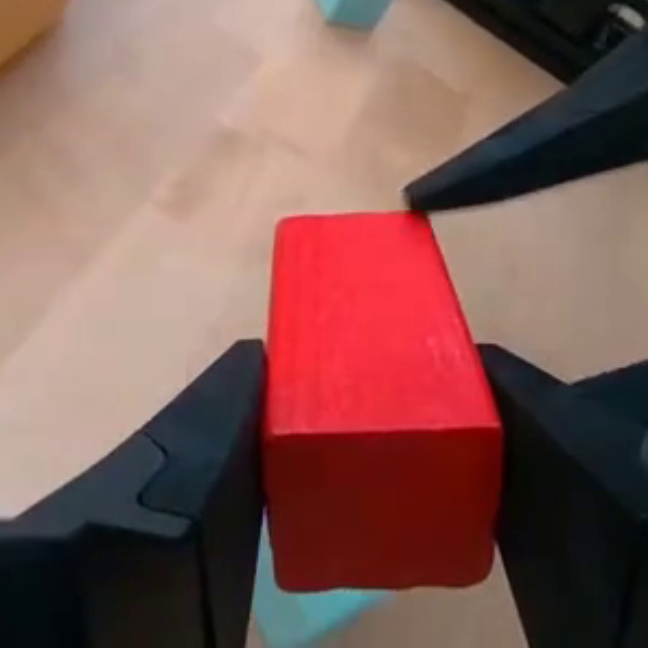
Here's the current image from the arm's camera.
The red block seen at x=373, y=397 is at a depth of 9 cm.
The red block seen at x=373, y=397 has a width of 3 cm.
